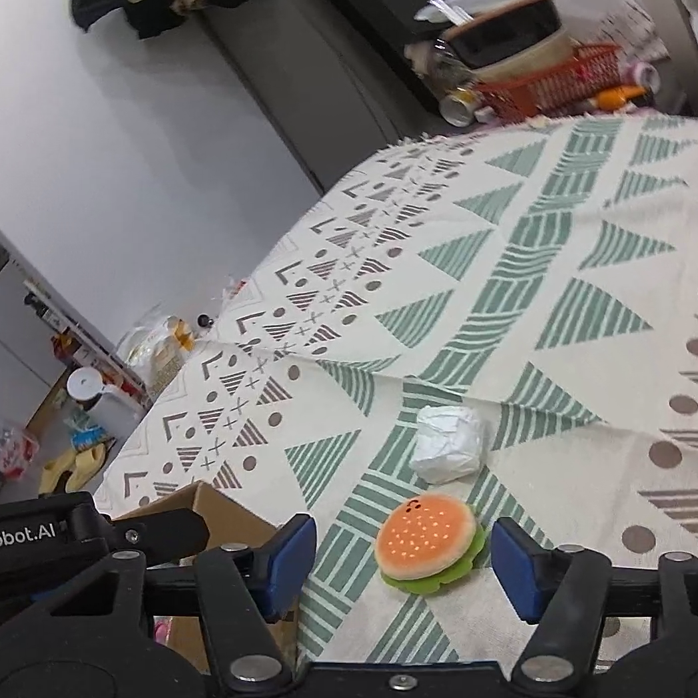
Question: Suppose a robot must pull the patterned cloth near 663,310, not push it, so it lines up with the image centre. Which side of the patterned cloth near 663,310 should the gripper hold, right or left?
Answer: left

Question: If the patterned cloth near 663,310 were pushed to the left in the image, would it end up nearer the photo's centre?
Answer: yes

